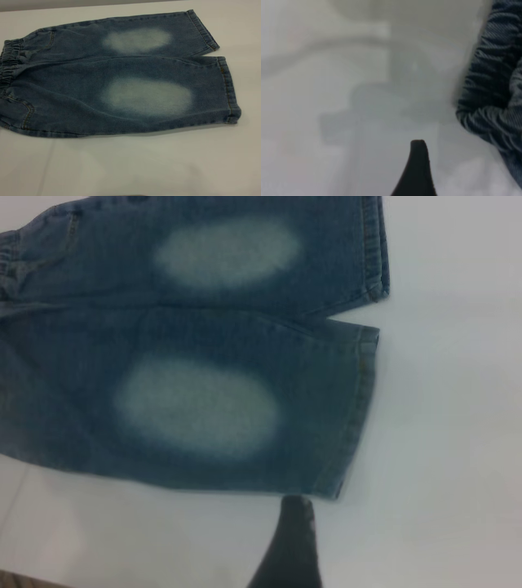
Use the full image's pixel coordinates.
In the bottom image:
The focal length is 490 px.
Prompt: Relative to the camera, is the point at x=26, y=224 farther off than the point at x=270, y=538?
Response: Yes.

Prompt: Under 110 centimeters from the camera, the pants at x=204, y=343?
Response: Yes.

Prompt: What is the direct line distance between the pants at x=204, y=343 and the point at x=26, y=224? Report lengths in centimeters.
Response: 36.1

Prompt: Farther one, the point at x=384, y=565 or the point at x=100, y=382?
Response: point at x=100, y=382

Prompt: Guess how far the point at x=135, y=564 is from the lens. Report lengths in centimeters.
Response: 45.6

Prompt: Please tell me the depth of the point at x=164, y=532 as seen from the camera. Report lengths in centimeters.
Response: 46.2

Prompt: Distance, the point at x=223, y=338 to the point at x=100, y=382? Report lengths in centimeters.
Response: 14.4

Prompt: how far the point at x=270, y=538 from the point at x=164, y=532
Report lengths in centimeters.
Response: 10.1

